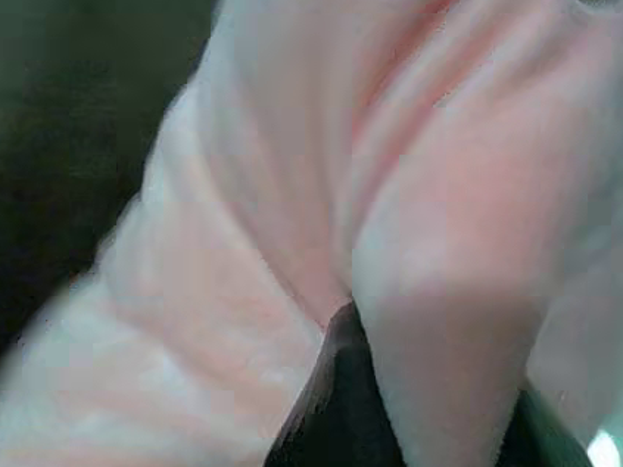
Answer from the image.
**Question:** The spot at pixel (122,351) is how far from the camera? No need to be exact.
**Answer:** ~13 centimeters

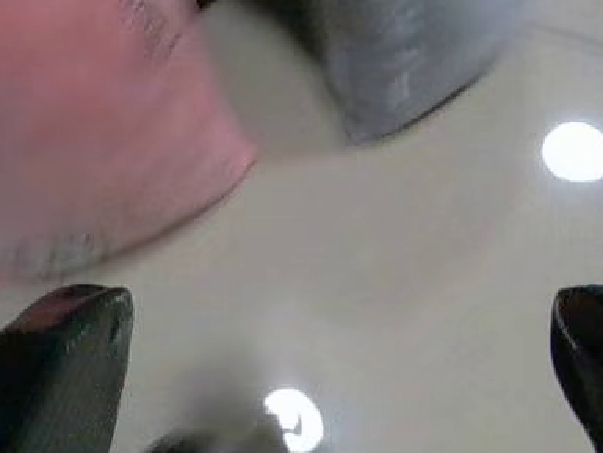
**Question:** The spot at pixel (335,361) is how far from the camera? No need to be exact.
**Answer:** ~57 centimeters

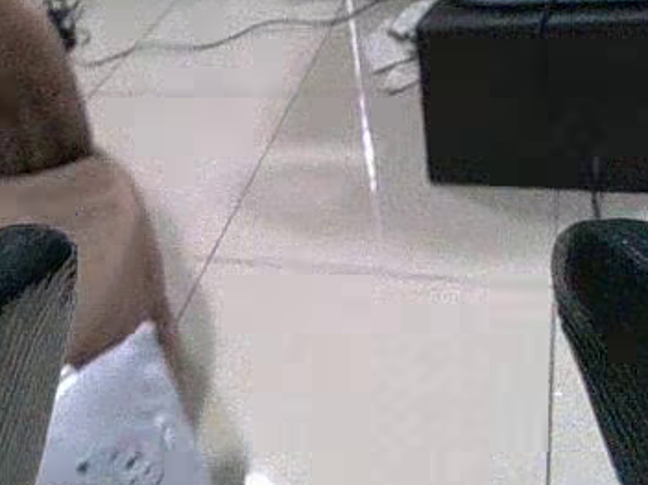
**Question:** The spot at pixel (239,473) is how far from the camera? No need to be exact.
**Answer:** ~98 centimeters

